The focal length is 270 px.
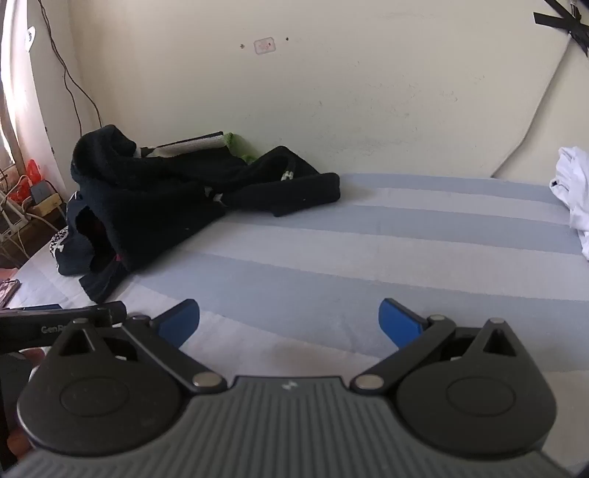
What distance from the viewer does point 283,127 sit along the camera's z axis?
0.28 m

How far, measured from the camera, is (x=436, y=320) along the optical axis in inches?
3.48

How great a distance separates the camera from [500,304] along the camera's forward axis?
14.6 cm

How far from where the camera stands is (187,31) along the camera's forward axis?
27.3 centimetres

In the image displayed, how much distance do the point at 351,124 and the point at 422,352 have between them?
0.782ft

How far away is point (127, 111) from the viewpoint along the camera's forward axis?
1.244 feet

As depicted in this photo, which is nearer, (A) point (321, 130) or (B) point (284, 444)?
(B) point (284, 444)

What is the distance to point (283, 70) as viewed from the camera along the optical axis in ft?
0.84

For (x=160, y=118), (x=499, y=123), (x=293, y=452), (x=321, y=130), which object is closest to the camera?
(x=293, y=452)

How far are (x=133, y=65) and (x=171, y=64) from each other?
0.11 meters

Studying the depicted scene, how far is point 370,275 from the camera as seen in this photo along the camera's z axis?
0.20 m

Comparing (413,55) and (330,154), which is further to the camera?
(330,154)

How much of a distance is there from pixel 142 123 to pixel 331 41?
12.89 inches

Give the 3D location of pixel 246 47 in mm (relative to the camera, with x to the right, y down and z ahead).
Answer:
(-54, -231, 257)

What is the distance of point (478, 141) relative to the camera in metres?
0.20

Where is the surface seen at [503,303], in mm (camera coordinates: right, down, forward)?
(147, 41, 147)

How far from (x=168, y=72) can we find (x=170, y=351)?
40.2cm

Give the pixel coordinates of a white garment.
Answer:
[574,199]
